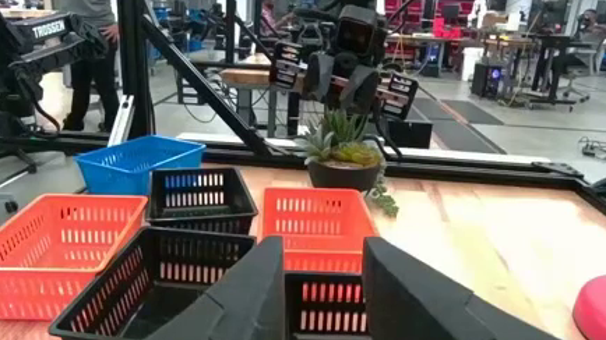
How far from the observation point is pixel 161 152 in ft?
2.252

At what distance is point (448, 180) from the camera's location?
765 millimetres

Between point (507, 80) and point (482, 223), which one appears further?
point (507, 80)

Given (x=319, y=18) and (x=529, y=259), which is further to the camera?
(x=319, y=18)

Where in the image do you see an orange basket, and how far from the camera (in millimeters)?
(319, 220), 525 millimeters

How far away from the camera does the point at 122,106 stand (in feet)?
2.450

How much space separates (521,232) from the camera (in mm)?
590

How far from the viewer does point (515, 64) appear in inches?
170.35

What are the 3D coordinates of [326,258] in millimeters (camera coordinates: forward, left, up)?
(434, -22, -85)

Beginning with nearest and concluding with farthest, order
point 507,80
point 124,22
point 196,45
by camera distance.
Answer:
point 124,22 < point 196,45 < point 507,80

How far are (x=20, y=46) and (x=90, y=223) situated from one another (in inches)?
18.54

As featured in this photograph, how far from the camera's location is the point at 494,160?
82.2cm

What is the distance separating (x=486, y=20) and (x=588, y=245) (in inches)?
169.63

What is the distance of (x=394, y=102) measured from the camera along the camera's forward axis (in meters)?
0.600

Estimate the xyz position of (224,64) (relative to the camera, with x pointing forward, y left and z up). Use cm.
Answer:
(207.5, 36.3, 48.0)

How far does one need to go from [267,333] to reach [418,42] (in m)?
4.835

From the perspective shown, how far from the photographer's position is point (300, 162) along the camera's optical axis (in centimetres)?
75.6

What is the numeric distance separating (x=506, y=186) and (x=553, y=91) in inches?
161.88
